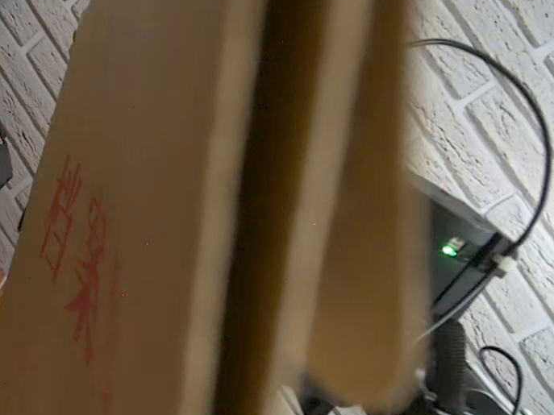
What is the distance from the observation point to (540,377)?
79.1cm

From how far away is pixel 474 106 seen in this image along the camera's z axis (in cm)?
75.9

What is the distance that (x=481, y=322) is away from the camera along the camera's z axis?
78.4 centimetres

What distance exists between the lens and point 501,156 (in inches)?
30.08

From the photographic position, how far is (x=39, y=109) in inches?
29.30

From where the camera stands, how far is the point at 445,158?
0.762 metres
